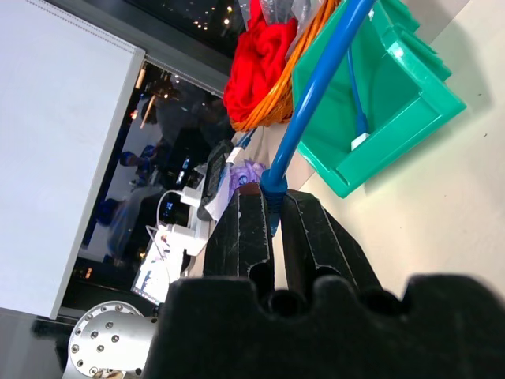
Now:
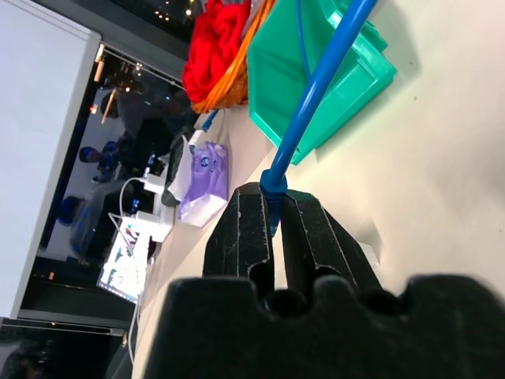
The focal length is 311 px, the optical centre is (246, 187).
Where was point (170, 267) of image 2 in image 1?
hidden
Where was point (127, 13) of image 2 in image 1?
[170, 27]
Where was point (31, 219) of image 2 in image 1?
[73, 223]
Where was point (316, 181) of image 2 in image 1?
[363, 214]
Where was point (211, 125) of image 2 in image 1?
[250, 143]
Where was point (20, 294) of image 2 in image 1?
[61, 293]
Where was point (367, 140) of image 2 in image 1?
[424, 177]
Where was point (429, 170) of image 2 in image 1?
[503, 222]
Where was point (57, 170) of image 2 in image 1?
[100, 178]
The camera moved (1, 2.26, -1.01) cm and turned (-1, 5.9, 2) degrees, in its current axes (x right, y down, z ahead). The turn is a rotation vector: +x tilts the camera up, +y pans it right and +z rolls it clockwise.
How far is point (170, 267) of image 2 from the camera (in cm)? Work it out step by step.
Match in image 1: hidden, so can't triangulate
Estimated depth ≈ 59.0 cm
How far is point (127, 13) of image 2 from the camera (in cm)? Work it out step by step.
Match in image 1: (170, 27)
Lens distortion: small
Without the rotation = (170, 27) rotated by (1, -5.9, -2) degrees = (128, 18)
Disparity in y = 18 - 13 = 5 px, too small to triangulate
Estimated depth ≈ 93.5 cm
